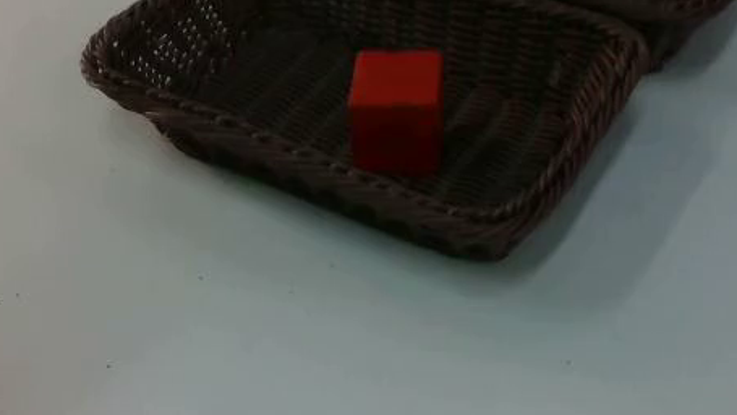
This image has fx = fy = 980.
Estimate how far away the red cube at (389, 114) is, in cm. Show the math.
Physical span ≈ 5.1 cm
Endpoints: (349, 114), (443, 114)
Apparent span = 443 − 349 = 94 px
Distance = focal length × physical span / apparent span = 980 × 5.1 / 94 = 53.2 cm
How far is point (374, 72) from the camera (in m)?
0.548
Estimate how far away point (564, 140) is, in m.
0.584
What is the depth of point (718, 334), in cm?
49.9
